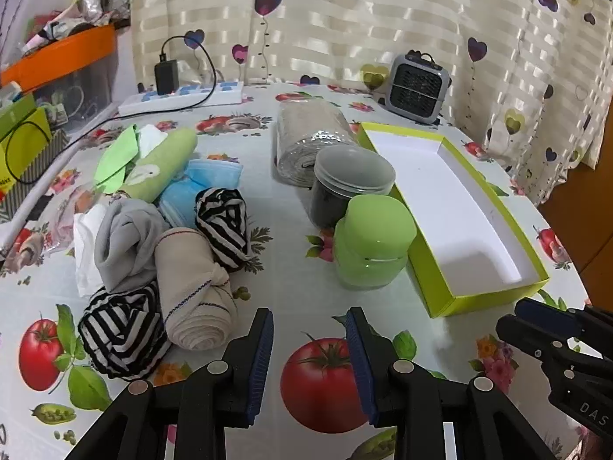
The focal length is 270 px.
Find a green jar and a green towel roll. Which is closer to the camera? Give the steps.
Green jar: at (372, 242), depth ≈ 16.7 cm
Green towel roll: at (161, 167), depth ≈ 22.4 cm
Compare the depths: 16.7 < 22.4
Answer: green jar
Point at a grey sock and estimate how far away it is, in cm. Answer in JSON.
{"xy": [129, 242], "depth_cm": 14.6}
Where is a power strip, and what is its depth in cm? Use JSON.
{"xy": [186, 95], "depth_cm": 41.3}
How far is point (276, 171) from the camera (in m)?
0.303
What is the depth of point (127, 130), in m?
0.242
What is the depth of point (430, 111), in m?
0.458
